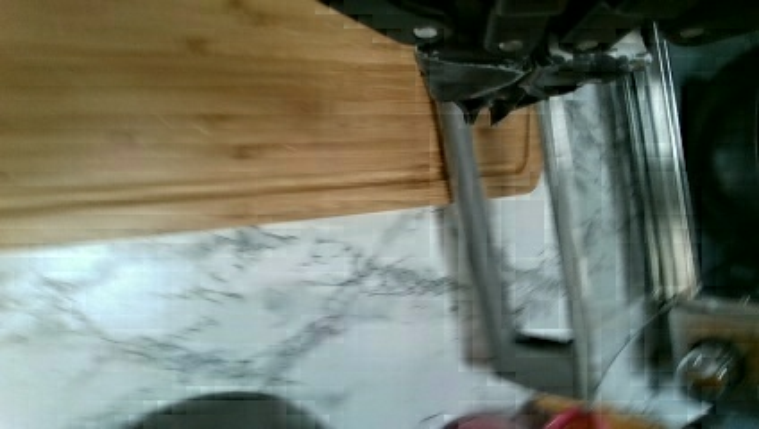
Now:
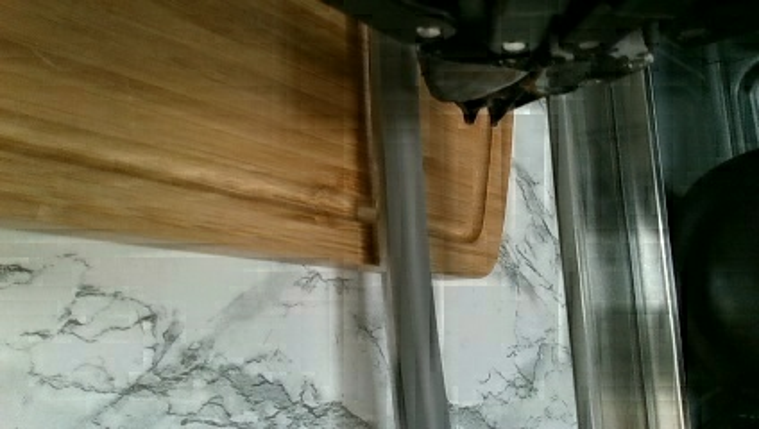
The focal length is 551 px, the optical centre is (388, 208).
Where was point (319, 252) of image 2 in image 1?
[423, 202]
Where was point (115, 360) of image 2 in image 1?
[337, 270]
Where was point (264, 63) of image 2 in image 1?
[378, 107]
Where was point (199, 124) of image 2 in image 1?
[353, 153]
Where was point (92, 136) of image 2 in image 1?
[311, 175]
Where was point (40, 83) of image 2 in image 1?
[287, 158]
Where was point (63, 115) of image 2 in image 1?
[299, 169]
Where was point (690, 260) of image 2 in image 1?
[700, 147]
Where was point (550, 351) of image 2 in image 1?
[598, 225]
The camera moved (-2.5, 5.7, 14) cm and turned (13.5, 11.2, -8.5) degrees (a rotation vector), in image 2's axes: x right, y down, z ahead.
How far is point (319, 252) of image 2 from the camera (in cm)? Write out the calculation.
Same point in image 1: (423, 202)
Lens distortion: small
Corrected for the turn = (423, 202) rotated by (-13.5, -11.2, 8.5) degrees = (305, 332)
Disparity in y = 332 - 252 = 80 px
Pixels from centre = 332 - 208 = 124 px
Depth = (focal length * move down - pixels from centre * move ahead) / disparity = (551 * 5.7 - 124 * 14) / 80 = (3140.7 - 1736) / 80 = 1404.7 / 80 = 17.6 cm
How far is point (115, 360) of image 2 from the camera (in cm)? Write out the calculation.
Same point in image 1: (337, 270)
Lens distortion: small
Corrected for the turn = (337, 270) rotated by (-13.5, -11.2, 8.5) degrees = (199, 395)
Disparity in x = 199 - 115 = 84 px
Pixels from centre = 199 - 388 = -189 px
Depth = (focal length * move right - pixels from centre * move ahead) / disparity = (551 * (-2.5) - (-189) * 14) / 84 = (-1377.5 - (-2646)) / 84 = 1268.5 / 84 = 15.1 cm
